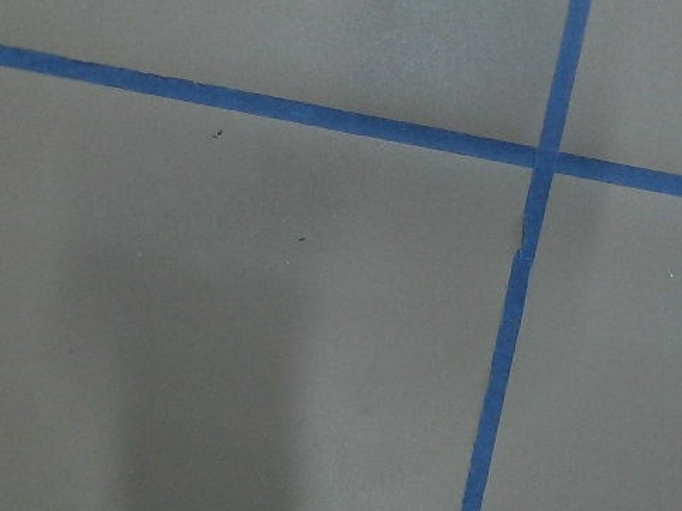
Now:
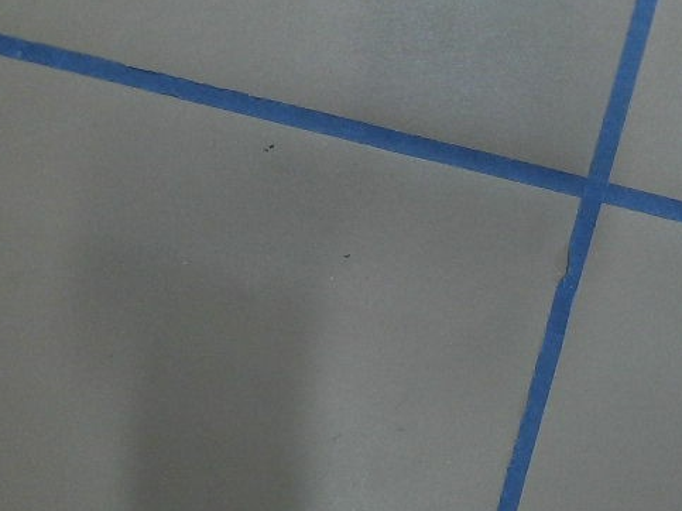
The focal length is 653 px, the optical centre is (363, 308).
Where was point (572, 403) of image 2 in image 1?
[535, 374]
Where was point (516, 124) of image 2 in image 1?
[463, 98]
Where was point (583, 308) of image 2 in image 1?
[541, 279]
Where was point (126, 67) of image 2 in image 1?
[69, 60]
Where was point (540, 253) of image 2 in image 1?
[494, 226]
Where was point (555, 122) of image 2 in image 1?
[503, 93]
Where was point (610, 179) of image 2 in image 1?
[561, 149]
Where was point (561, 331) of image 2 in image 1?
[520, 303]
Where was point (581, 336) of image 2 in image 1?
[540, 308]
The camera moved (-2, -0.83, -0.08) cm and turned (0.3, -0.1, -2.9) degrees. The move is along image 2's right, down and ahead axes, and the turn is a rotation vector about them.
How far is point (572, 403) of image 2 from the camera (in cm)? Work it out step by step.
Match in image 1: (535, 374)
Lens distortion: small
Corrected for the turn = (535, 374) rotated by (-0.3, 0.1, 2.9) degrees = (533, 386)
Parallax in x = 533 - 572 = -39 px
Pixels from centre = 533 - 363 = 170 px
Depth = (focal length * move right - pixels from centre * move ahead) / parallax = (653 * (-2) - 170 * (-0.08)) / (-39) = (-1306 - (-13.6)) / (-39) = -1292.4 / (-39) = 33.1 cm
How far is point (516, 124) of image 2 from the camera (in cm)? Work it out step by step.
Match in image 1: (463, 98)
Lens distortion: small
Corrected for the turn = (463, 98) rotated by (-0.3, 0.1, 2.9) degrees = (474, 107)
Parallax in x = 474 - 516 = -42 px
Pixels from centre = 474 - 363 = 111 px
Depth = (focal length * move right - pixels from centre * move ahead) / parallax = (653 * (-2) - 111 * (-0.08)) / (-42) = (-1306 - (-8.88)) / (-42) = -1297.12 / (-42) = 30.9 cm
